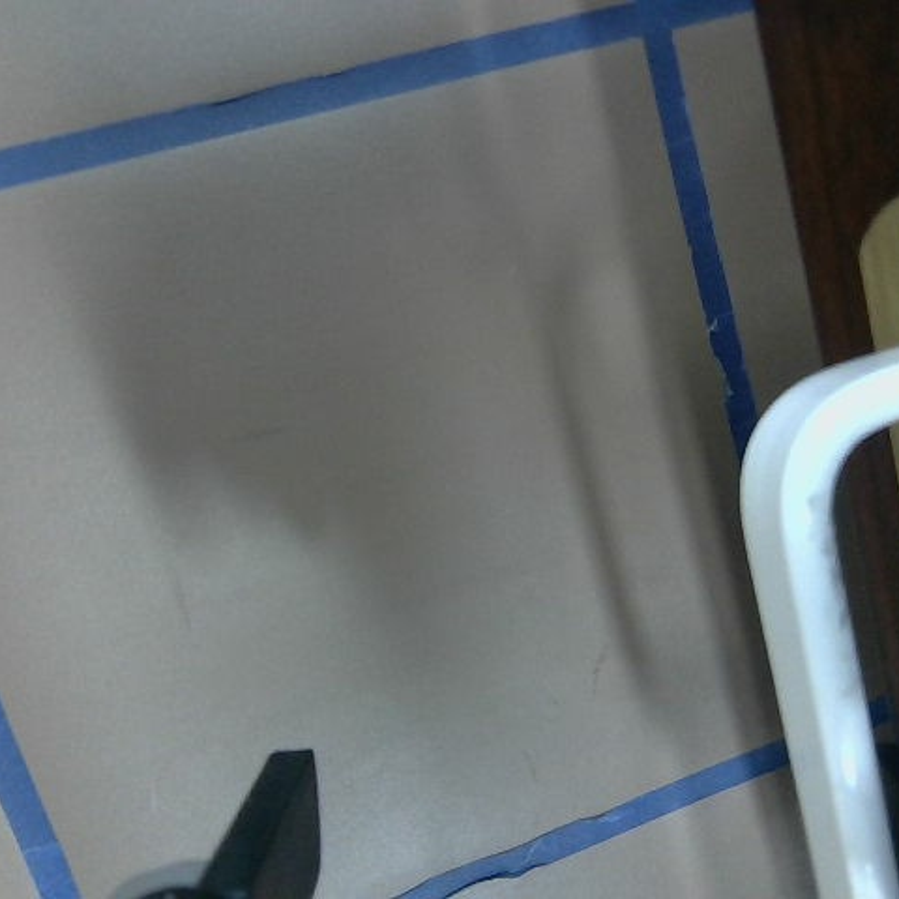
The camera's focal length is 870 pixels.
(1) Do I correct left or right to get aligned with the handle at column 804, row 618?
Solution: right
